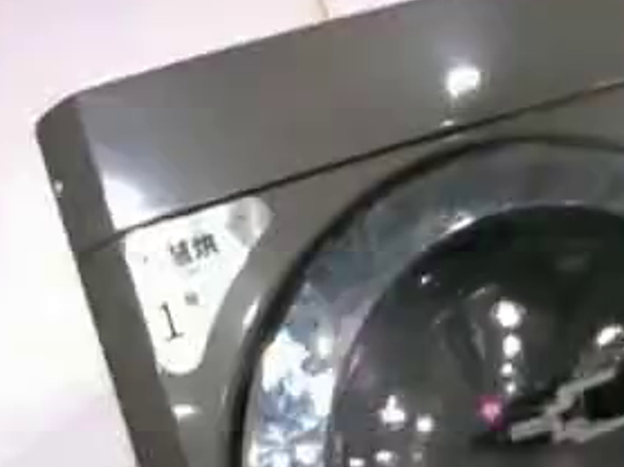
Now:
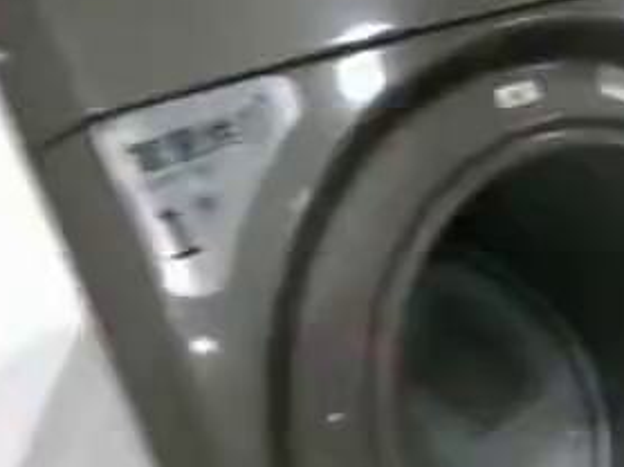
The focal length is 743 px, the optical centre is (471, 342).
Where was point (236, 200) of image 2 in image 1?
[213, 296]
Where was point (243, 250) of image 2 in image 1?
[214, 335]
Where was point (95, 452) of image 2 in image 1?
hidden
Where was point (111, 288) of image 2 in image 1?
[122, 362]
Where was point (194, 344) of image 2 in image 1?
[176, 409]
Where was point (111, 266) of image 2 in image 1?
[123, 345]
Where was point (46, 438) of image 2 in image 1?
hidden
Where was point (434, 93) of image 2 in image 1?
[381, 205]
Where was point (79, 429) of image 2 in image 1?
hidden
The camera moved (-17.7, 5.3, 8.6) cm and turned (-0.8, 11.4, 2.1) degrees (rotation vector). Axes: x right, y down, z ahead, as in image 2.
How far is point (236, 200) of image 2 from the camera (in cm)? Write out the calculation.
Match in image 1: (213, 296)
Lens distortion: small
Without the rotation = (213, 296) rotated by (0.8, -11.4, -2.1) degrees = (30, 294)
Parallax in x = 30 − 236 = -206 px
Pixels from centre = 30 − 471 = -441 px
Depth = (focal length × move right − pixels from centre × move ahead) / parallax = (743 × (-17.7) − (-441) × 8.6) / (-206) = (-13151.1 − (-3792.6)) / (-206) = -9358.5 / (-206) = 45.4 cm
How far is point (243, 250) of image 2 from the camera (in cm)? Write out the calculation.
Match in image 1: (214, 335)
Lens distortion: small
Without the rotation = (214, 335) rotated by (0.8, -11.4, -2.1) degrees = (33, 337)
Parallax in x = 33 − 243 = -210 px
Pixels from centre = 33 − 471 = -438 px
Depth = (focal length × move right − pixels from centre × move ahead) / parallax = (743 × (-17.7) − (-438) × 8.6) / (-210) = (-13151.1 − (-3766.8)) / (-210) = -9384.3 / (-210) = 44.7 cm
